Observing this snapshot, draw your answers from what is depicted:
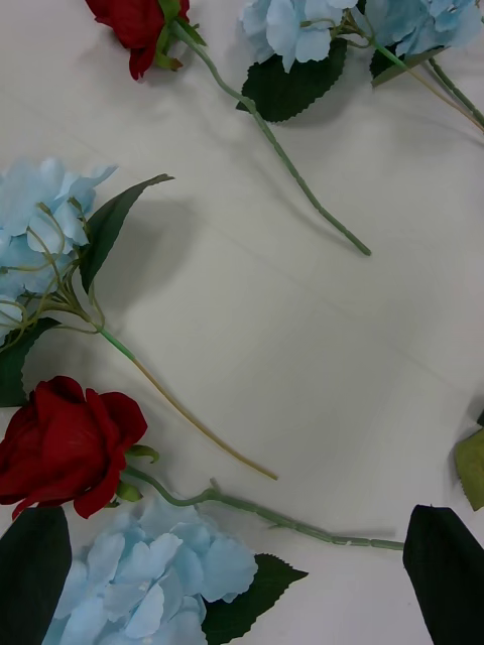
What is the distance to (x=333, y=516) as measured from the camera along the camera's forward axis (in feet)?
1.03

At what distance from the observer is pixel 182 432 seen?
0.29 m

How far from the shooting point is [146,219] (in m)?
0.32

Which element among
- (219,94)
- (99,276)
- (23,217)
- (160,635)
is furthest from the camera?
(219,94)

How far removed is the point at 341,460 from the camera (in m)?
0.32

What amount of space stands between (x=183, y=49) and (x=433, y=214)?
0.922 feet

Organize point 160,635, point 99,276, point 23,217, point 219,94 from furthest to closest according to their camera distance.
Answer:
1. point 219,94
2. point 99,276
3. point 23,217
4. point 160,635

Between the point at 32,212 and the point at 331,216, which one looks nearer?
the point at 32,212

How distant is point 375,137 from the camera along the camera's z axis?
0.39 m

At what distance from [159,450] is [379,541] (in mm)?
194

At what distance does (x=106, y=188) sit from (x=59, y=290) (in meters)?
0.10

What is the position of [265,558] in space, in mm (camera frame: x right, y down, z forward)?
(16, 148, 245)

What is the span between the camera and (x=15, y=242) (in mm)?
227

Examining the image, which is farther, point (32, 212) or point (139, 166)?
point (139, 166)

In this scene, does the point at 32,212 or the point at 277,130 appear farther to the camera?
the point at 277,130

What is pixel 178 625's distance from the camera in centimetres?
19.6

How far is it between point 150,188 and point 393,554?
0.36m

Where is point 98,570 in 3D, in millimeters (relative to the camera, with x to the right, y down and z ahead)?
(-80, 141, 222)

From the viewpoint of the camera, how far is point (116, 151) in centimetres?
31.8

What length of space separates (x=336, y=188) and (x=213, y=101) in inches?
5.33

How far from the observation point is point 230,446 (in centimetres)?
30.2

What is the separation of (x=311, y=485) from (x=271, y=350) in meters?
0.11

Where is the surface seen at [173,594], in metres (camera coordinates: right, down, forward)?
(-0.035, 0.143, 0.206)
